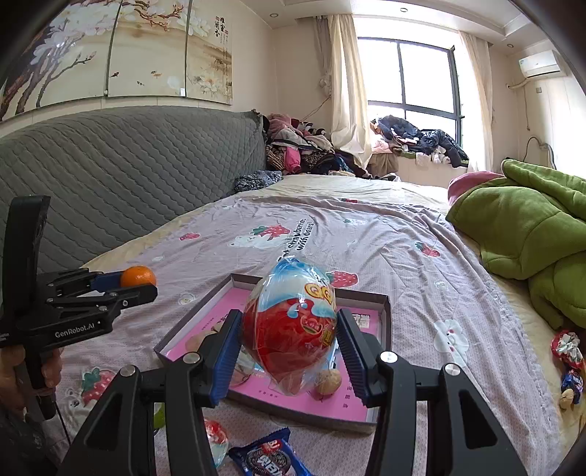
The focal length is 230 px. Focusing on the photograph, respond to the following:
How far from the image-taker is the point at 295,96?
2.237m

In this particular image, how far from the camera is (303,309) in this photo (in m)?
0.101

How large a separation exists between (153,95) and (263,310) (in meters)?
1.413

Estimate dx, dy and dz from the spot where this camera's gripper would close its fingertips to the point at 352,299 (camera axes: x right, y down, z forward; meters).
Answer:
(0.102, 0.037, 0.237)

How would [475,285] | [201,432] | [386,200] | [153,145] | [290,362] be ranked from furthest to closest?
[386,200], [153,145], [475,285], [290,362], [201,432]

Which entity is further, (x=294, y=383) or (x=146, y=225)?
(x=146, y=225)

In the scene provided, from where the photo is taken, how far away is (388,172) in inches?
93.08

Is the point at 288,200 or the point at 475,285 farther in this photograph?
the point at 288,200

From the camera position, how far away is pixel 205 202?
1.120 m

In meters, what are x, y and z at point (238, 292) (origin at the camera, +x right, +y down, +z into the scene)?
(-0.101, 0.070, 0.424)

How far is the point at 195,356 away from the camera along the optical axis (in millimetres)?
75

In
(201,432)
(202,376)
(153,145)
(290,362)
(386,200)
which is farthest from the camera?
(386,200)

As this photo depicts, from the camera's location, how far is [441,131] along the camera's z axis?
2.116 m

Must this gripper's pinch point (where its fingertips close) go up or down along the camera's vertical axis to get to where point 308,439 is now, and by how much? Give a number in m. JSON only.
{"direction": "down", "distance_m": 0.155}

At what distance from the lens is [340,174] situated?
1778mm

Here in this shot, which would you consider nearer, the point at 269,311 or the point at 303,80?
the point at 269,311

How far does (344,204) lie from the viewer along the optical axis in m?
0.853

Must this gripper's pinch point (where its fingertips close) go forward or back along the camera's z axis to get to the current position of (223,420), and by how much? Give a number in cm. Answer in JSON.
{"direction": "forward", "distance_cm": 6.7}

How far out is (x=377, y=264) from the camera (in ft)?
1.581

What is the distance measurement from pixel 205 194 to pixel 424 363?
1192 millimetres

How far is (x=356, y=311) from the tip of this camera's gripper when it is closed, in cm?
25.5

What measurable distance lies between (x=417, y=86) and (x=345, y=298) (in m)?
3.585

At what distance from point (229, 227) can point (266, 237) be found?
6.37 inches

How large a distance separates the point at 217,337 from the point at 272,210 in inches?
30.37

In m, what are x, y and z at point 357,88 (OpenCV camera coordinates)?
(0.730, -1.843, 1.889)

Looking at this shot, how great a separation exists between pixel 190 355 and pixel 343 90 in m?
2.724

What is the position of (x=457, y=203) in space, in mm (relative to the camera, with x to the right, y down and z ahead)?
(560, -178, 587)
